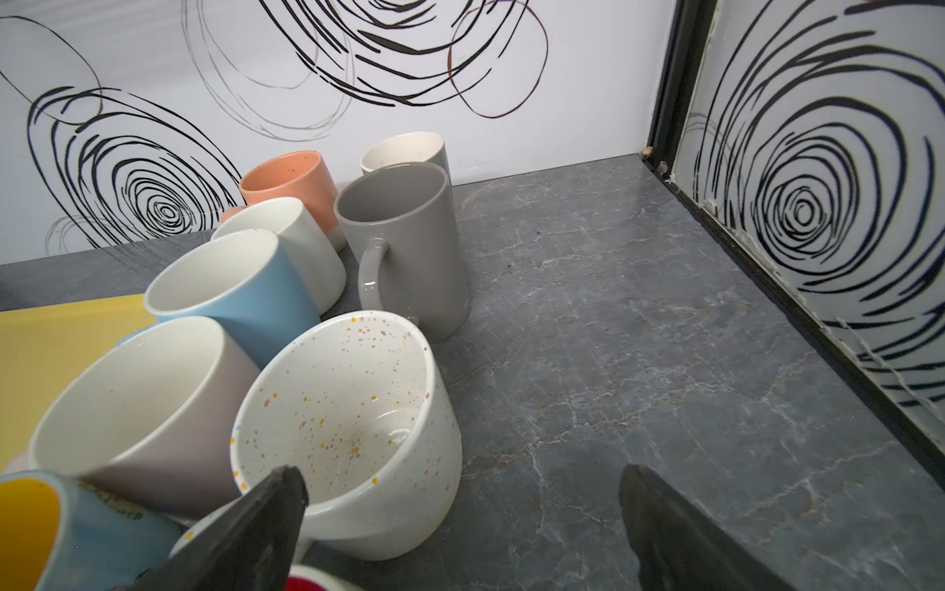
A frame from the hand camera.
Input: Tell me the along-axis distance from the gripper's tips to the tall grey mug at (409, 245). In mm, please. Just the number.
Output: 138
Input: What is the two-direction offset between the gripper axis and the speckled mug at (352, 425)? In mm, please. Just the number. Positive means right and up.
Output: (-70, -83)
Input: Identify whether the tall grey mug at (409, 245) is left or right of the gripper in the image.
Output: left
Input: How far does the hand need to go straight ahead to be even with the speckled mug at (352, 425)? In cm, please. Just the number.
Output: 9.8
